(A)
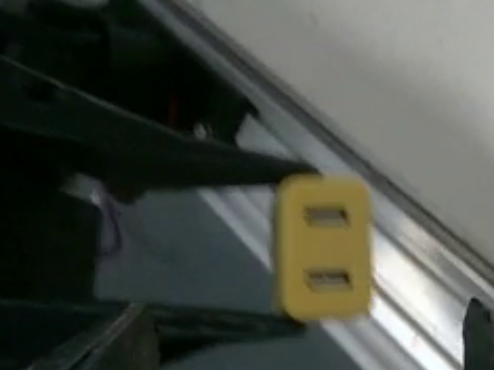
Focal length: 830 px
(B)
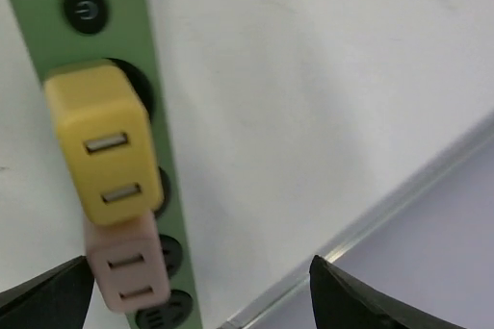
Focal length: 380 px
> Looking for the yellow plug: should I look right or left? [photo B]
left
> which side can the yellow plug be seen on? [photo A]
right
